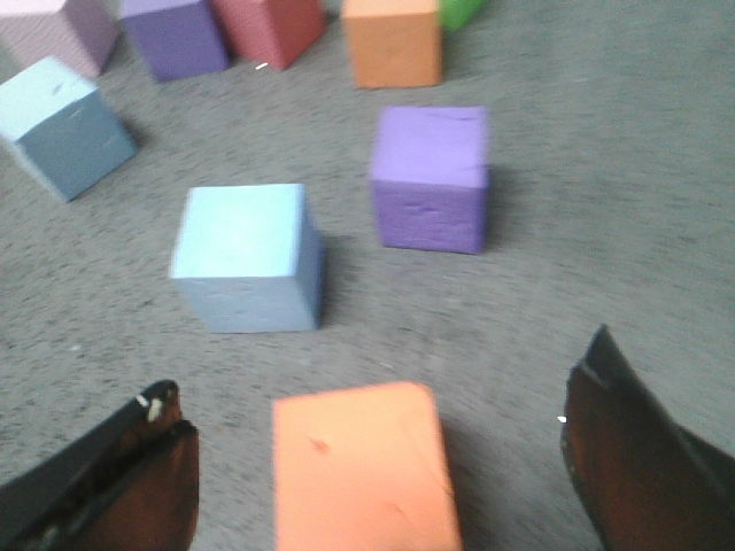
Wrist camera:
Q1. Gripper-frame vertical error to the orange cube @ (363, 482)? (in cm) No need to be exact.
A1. Down: 8 cm

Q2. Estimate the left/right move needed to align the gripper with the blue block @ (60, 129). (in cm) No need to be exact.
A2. Left: 20 cm

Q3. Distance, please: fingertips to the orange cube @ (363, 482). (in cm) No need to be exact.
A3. Approximately 11 cm

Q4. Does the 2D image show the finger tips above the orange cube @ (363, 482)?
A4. Yes

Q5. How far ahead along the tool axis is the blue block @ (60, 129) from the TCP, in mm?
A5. Approximately 268 mm

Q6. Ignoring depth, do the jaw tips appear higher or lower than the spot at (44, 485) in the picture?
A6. Higher

